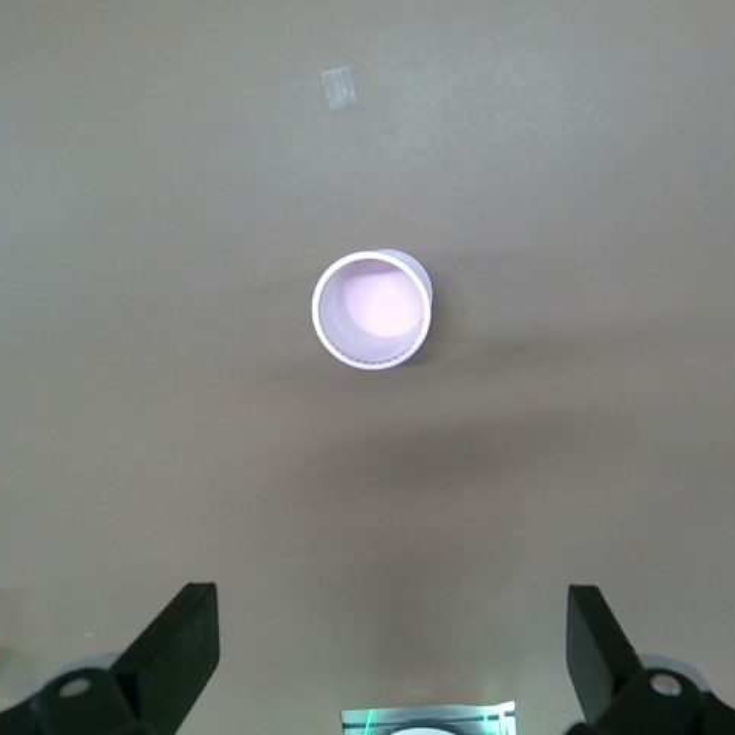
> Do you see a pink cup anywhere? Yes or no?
yes
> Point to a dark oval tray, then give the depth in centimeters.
not in this picture
